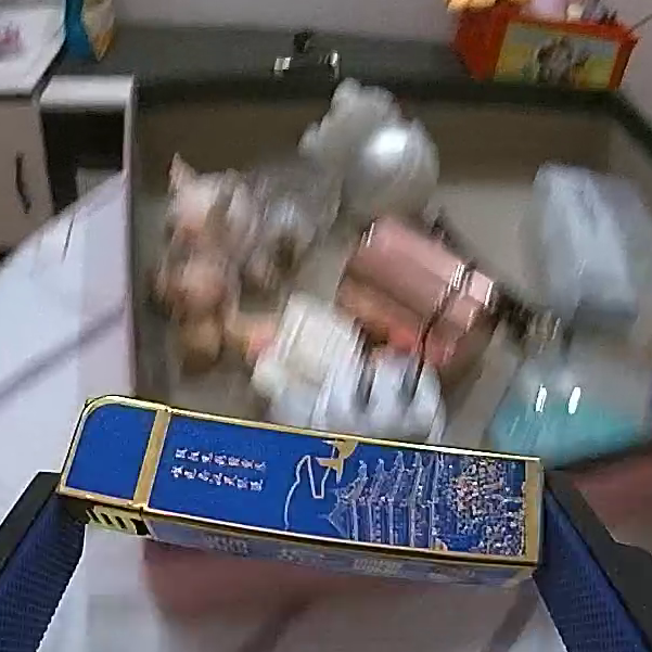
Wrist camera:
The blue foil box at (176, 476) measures 2 cm across.
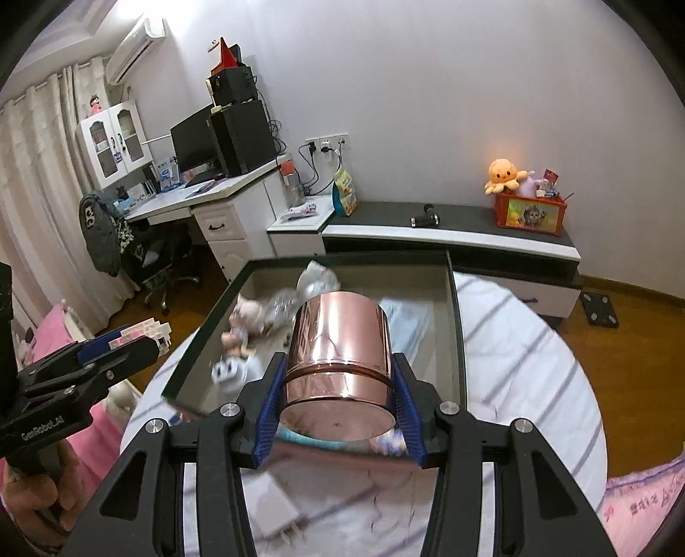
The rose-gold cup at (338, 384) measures 4 cm across.
